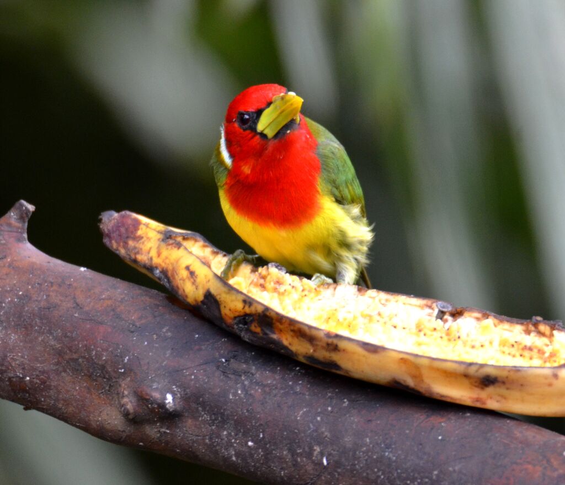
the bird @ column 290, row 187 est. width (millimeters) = 65
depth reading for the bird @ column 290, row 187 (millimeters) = 539
